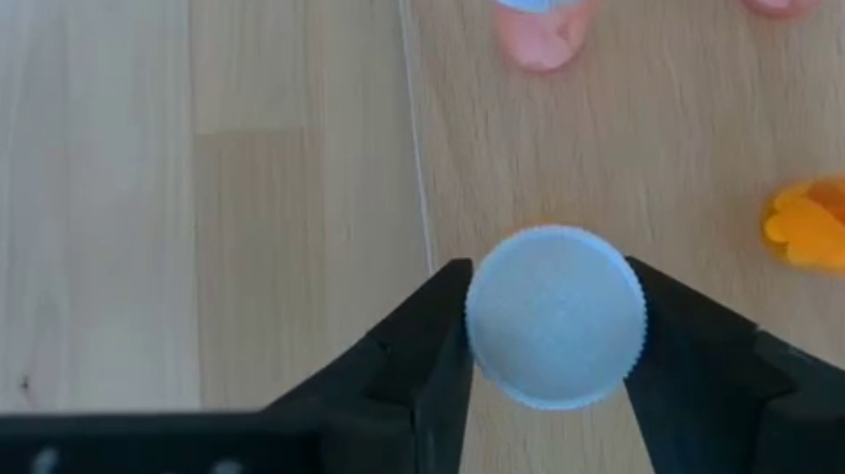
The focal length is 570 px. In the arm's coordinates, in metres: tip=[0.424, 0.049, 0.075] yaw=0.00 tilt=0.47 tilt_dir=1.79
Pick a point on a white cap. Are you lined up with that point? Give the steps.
White cap: pixel (556, 297)
Spot straight below the gripper: (550, 283)
Gap right in the picture ≈ 0.001 m
Gap up in the picture ≈ 0.000 m
Picture right, in the arm's axes = (cos(yaw), sin(yaw)) = (cos(0.00), sin(0.00)) = (1.000, 0.000)
Picture up, in the arm's axes = (-sin(yaw), cos(yaw)) = (0.000, 1.000)
Move = gap right × picture right + gap up × picture up = 0.001 × (1.000, 0.000) + 0.000 × (0.000, 1.000) = (0.001, 0.000) m
Target = tip + move = (0.424, 0.049) + (0.001, 0.000) = (0.425, 0.049) m
Distance to move = √(0.001² + 0.000²) = 0.001 m
Lined up (within 0.02 m)? 0.001 < 0.02, so yes
